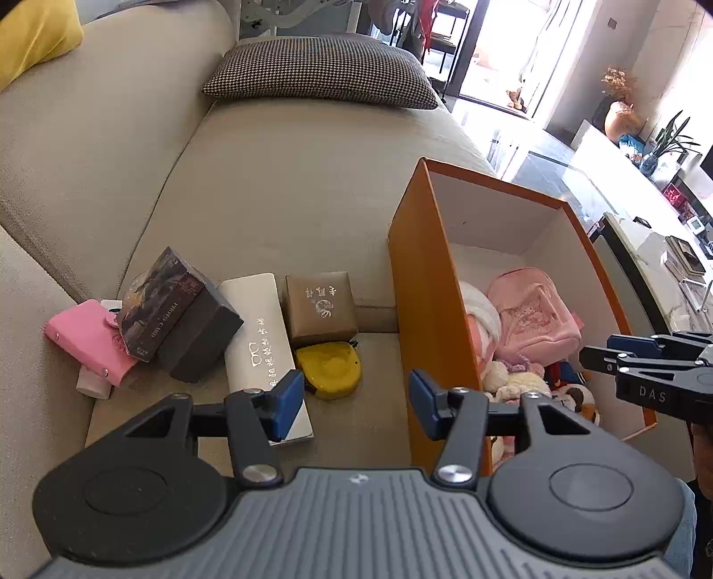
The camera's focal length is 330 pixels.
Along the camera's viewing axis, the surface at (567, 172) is 1859 mm out.
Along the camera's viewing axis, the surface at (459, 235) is 409 mm out.
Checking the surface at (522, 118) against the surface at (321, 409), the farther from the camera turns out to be the surface at (522, 118).
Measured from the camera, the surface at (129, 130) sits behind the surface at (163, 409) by 255 mm.
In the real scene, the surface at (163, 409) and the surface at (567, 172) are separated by 2498 mm, point to point.
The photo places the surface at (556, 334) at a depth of 278 mm.
